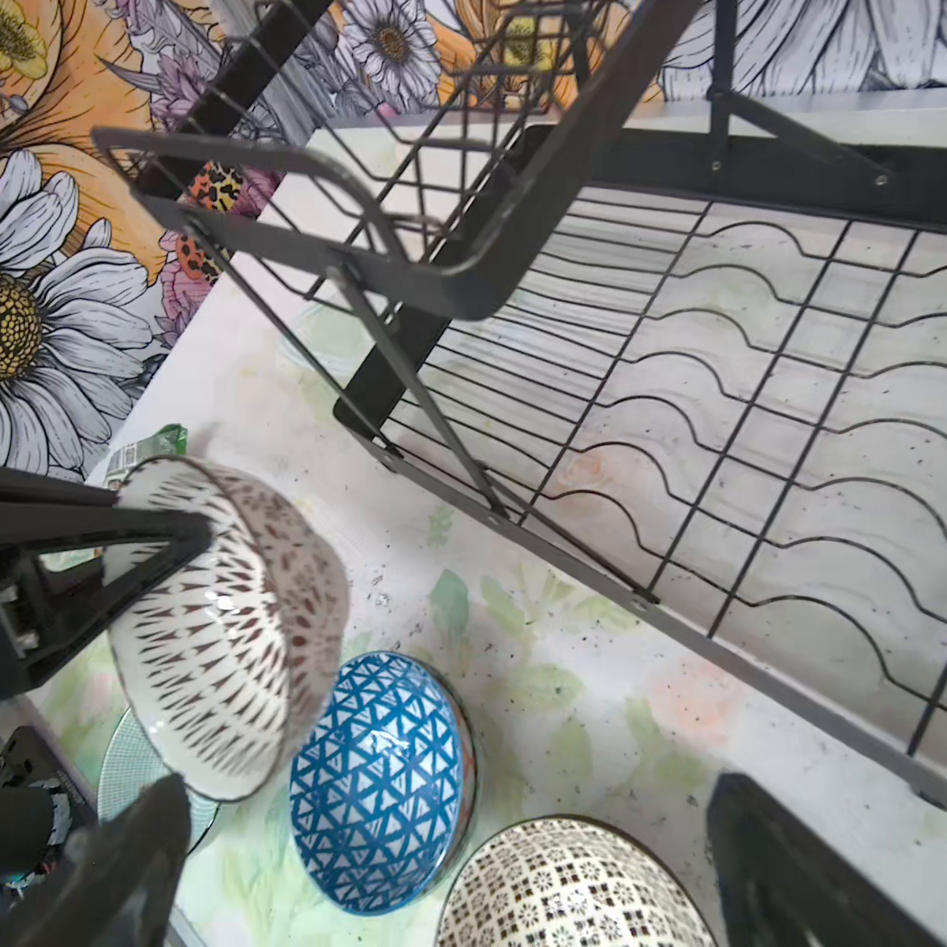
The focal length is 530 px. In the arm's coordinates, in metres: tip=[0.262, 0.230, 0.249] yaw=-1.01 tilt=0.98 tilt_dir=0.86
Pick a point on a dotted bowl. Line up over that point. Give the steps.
Dotted bowl: at (569, 894)
Spot straight below the gripper: (619, 783)
Error right in the picture ≈ -0.025 m
Error up in the picture ≈ -0.044 m
Picture right, in the arm's axes = (cos(yaw), sin(yaw)) = (cos(-1.01), sin(-1.01)) = (0.532, -0.847)
Picture up, in the arm's axes = (-sin(yaw), cos(yaw)) = (0.847, 0.532)
Move = error right · picture right + error up · picture up = -0.025 · (0.532, -0.847) + (-0.044) · (0.847, 0.532) = (-0.051, -0.002) m
Goal = tip + move = (0.262, 0.230) + (-0.051, -0.002) = (0.211, 0.228) m
Length of the move = √((-0.051)² + (-0.002)²) = 0.051 m
Lined up to begin with (within 0.02 m)? 0.051 ≥ 0.02, so no
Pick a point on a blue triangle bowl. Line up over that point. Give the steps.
Blue triangle bowl: at (379, 780)
Spot straight below the gripper: (619, 783)
Error right in the picture ≈ -0.139 m
Error up in the picture ≈ 0.002 m
Picture right, in the arm's axes = (cos(yaw), sin(yaw)) = (cos(-1.01), sin(-1.01)) = (0.532, -0.847)
Picture up, in the arm's axes = (-sin(yaw), cos(yaw)) = (0.847, 0.532)
Move = error right · picture right + error up · picture up = -0.139 · (0.532, -0.847) + 0.002 · (0.847, 0.532) = (-0.072, 0.119) m
Goal = tip + move = (0.262, 0.230) + (-0.072, 0.119) = (0.190, 0.349) m
Length of the move = √((-0.072)² + 0.119²) = 0.139 m
Lined up to begin with (within 0.02 m)? 0.139 ≥ 0.02, so no
